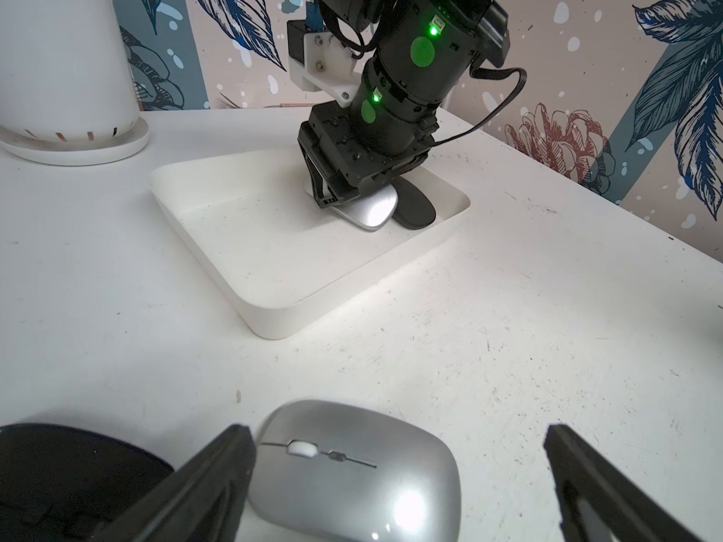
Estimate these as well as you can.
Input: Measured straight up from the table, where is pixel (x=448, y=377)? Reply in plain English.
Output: Measured up from the table, pixel (x=448, y=377) is at 0.0 cm.
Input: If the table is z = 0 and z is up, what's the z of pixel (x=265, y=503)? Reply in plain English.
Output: Measured up from the table, pixel (x=265, y=503) is at 1.5 cm.
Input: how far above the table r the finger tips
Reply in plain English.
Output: The tool tip's height over the table is 9.9 cm.
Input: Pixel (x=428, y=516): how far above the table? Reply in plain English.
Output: Measured up from the table, pixel (x=428, y=516) is at 2.1 cm.
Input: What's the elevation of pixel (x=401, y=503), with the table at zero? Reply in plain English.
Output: Pixel (x=401, y=503) is 2.4 cm above the table.
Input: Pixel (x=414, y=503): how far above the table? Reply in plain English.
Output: Pixel (x=414, y=503) is 2.3 cm above the table.
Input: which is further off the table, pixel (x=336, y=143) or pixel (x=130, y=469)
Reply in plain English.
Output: Of pixel (x=336, y=143) and pixel (x=130, y=469), pixel (x=336, y=143) is higher.
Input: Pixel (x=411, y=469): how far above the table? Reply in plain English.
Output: Relative to the table, the height of pixel (x=411, y=469) is 2.4 cm.
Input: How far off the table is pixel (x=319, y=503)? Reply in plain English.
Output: Measured up from the table, pixel (x=319, y=503) is at 2.2 cm.
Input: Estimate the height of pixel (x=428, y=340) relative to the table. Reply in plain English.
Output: Pixel (x=428, y=340) is 0.0 cm above the table.
